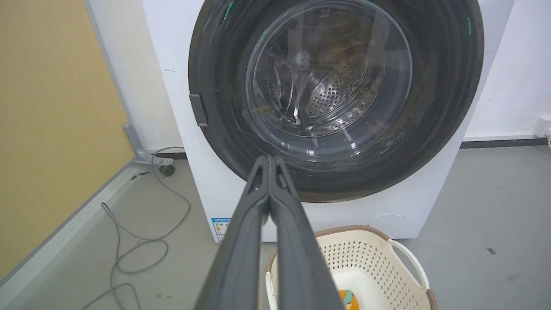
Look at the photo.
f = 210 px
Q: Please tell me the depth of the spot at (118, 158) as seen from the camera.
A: 95 centimetres
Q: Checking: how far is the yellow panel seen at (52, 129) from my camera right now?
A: 67 centimetres
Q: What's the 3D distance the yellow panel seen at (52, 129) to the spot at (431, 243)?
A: 127 centimetres
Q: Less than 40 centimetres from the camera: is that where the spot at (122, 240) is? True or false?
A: False
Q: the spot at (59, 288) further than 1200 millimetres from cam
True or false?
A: False
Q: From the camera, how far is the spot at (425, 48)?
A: 33 centimetres
